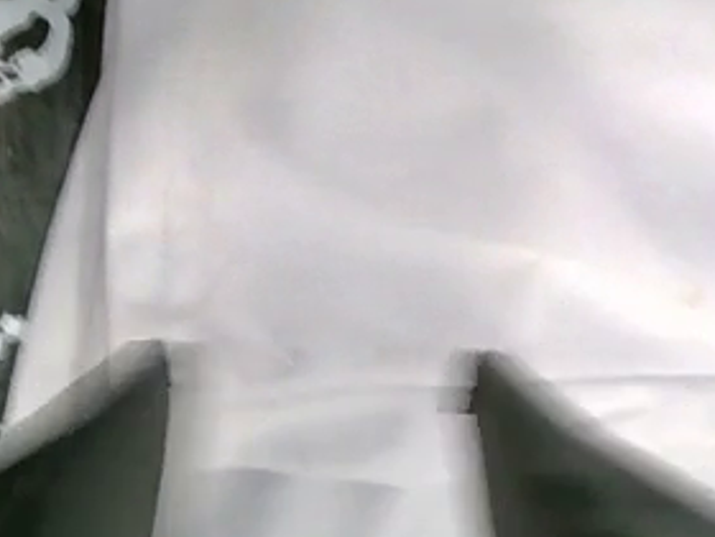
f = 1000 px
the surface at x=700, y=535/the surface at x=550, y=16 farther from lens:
The surface at x=550, y=16
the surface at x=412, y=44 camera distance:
206 millimeters
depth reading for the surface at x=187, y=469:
244 millimeters
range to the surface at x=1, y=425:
226 millimeters
